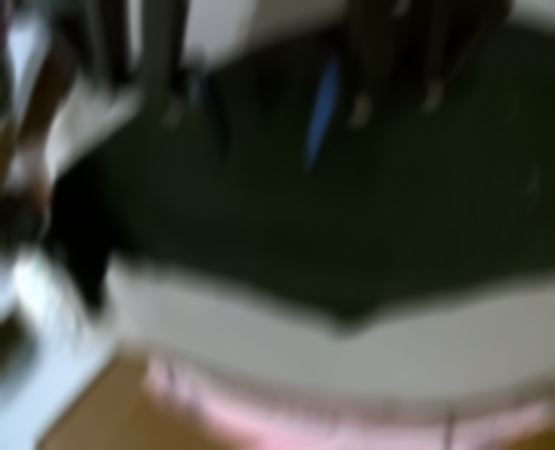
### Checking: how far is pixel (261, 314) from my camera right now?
Its depth is about 10.8 inches.

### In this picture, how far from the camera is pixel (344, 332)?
About 9.4 inches from the camera.

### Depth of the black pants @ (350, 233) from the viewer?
Maybe 6.6 inches.

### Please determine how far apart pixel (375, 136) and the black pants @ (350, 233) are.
Approximately 2.7 inches.

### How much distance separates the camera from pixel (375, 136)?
5.3 inches or so.

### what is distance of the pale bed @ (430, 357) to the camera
I'd say 8.3 inches.

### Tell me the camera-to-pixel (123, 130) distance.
8.3 inches or so.

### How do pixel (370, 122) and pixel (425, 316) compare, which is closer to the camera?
Pixel (370, 122) is nearer.

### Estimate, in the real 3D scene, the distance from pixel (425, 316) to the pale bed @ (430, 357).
I get 3.1 inches.

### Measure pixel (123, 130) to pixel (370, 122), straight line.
approx 9.2 inches

